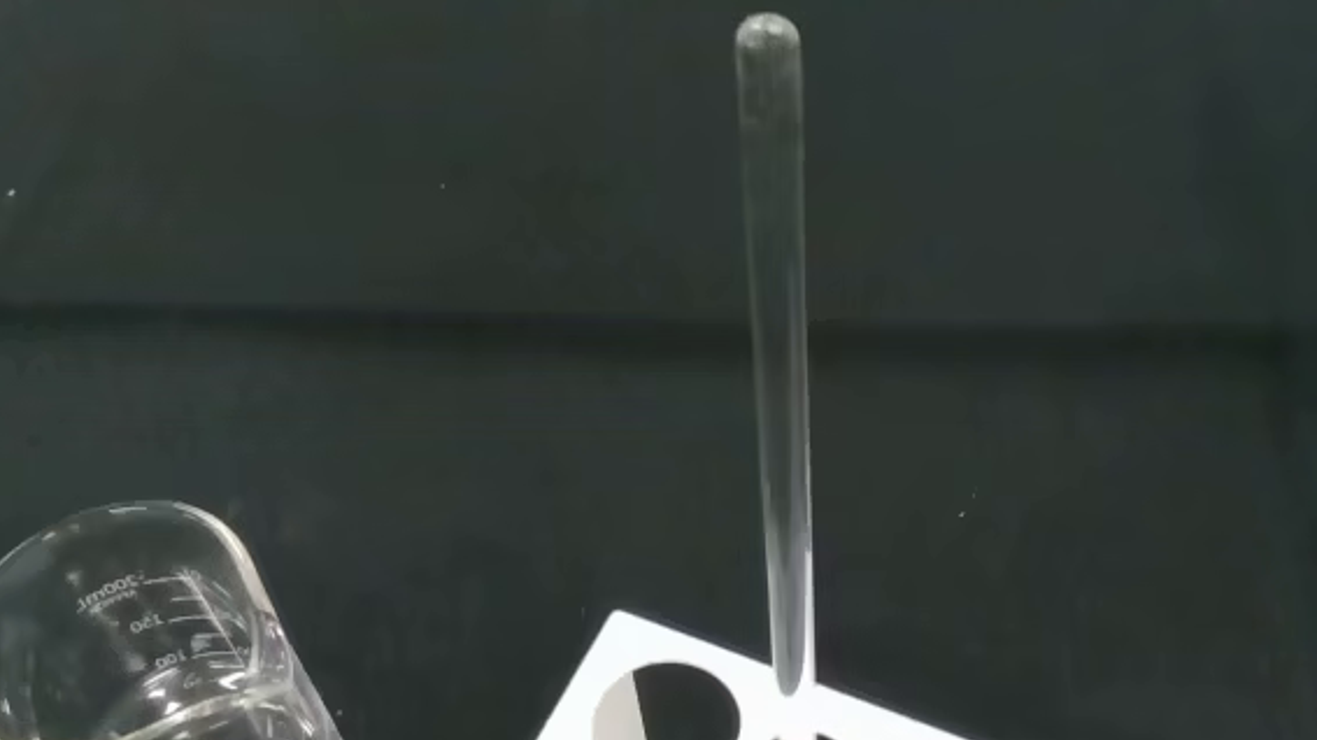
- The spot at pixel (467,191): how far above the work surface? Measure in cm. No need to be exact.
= 0
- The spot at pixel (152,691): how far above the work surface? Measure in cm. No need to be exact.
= 4
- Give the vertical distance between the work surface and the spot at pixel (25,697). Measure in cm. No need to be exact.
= 8
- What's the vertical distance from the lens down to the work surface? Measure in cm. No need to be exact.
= 35
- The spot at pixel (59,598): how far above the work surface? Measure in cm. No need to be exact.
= 8
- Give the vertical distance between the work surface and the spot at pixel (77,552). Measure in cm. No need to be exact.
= 9
